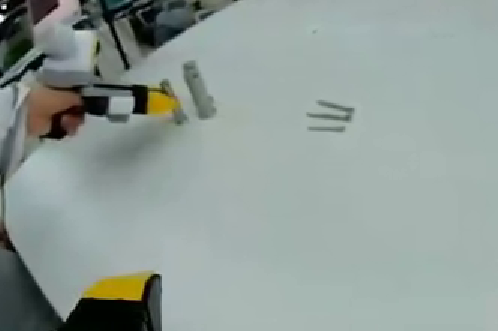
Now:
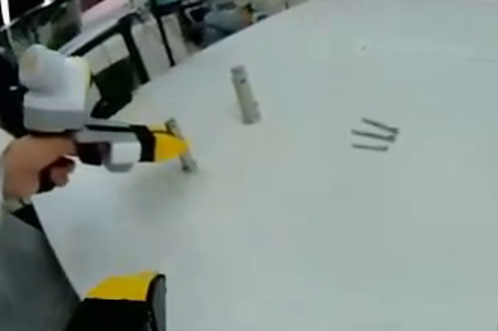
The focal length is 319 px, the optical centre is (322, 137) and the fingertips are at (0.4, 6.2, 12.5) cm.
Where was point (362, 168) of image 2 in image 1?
[320, 152]
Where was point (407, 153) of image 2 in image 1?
[364, 133]
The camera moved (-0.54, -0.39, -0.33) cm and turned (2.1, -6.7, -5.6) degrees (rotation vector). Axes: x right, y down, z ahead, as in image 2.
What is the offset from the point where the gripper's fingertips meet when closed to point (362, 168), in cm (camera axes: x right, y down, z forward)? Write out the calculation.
In image 1: (320, 152)
Lens distortion: small
Without the rotation = (320, 152) rotated by (-2.1, 6.7, 5.6) degrees = (355, 165)
Shift in x = 355 - 362 = -7 px, too small to triangulate
Estimated depth ≈ 30.2 cm
Right of the camera = (x - centre x) × depth / focal length = (362 - 322) × 30.2 / 319 = 3.8 cm
Down from the camera = (y - centre y) × depth / focal length = (168 - 137) × 30.2 / 319 = 2.9 cm
Offset = (right, down, depth) - fingertips = (3.8, 2.9, 30.2) - (0.4, 6.2, 12.5) = (3.4, -3.3, 17.7) cm
If I closed now, would that point be between the fingertips? no
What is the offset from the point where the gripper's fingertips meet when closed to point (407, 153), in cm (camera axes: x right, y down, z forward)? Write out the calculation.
In image 1: (364, 133)
Lens distortion: small
Without the rotation = (364, 133) rotated by (-2.1, 6.7, 5.6) degrees = (402, 151)
Shift in x = 402 - 407 = -5 px, too small to triangulate
Estimated depth ≈ 30.8 cm
Right of the camera ≈ 8.4 cm
Down from the camera ≈ 1.5 cm
Offset = (right, down, depth) - fingertips = (8.4, 1.5, 30.8) - (0.4, 6.2, 12.5) = (8.0, -4.7, 18.3) cm
If I closed now, would that point be between the fingertips? no
